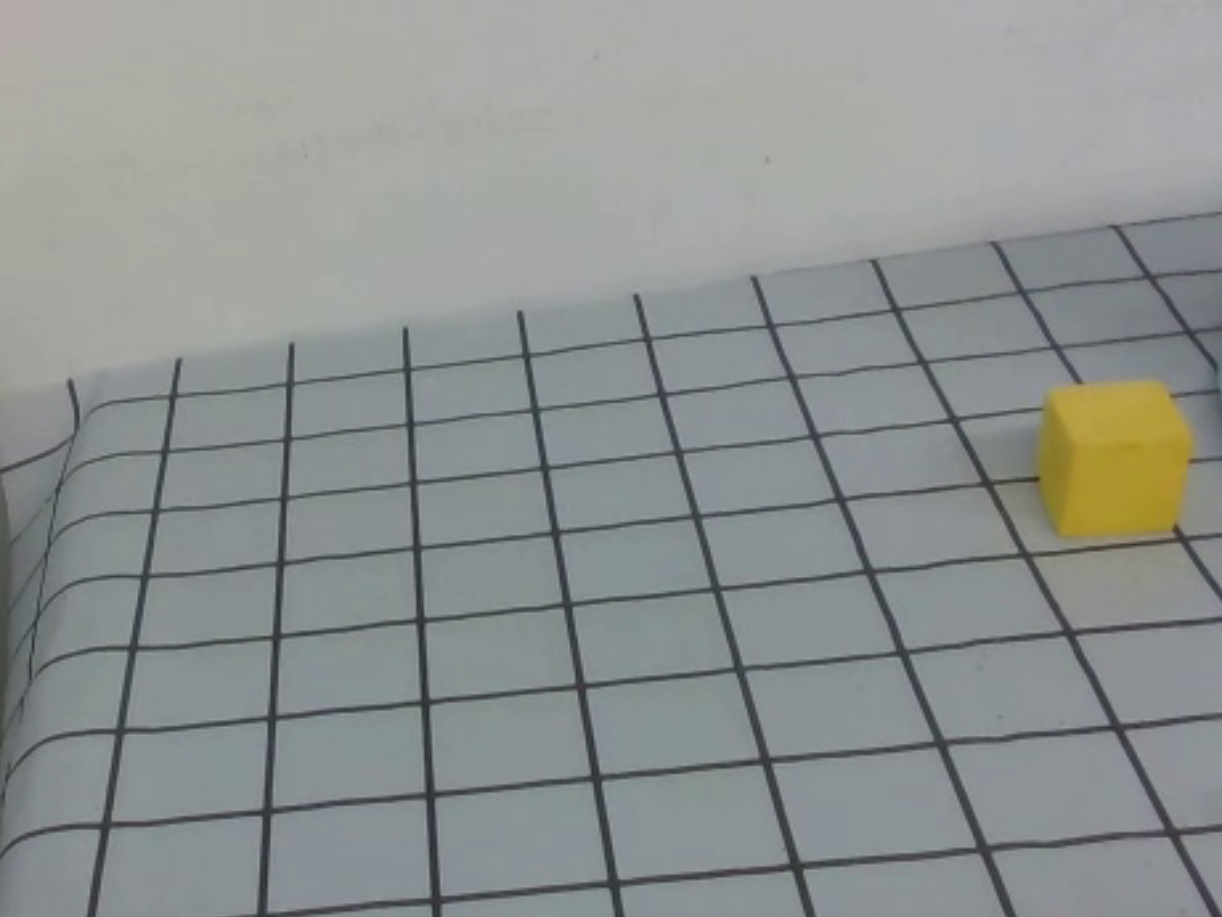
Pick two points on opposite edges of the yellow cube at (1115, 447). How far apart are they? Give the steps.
Physical size ≈ 4.9 cm
Opposite edges: (1115, 385), (1115, 534)
Size in pixels = 534 - 385 = 149 px
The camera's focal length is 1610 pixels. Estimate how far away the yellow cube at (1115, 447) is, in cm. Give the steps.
Distance from the camera = focal length * physical size / size in pixels = 1610 * 4.9 / 149 = 52.9 cm
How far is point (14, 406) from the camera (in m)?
0.723
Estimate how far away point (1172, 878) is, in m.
0.428
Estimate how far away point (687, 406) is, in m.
0.630
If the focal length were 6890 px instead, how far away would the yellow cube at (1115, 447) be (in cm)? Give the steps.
Distance from the camera = focal length * physical size / size in pixels = 6890 * 4.9 / 149 = 226.6 cm
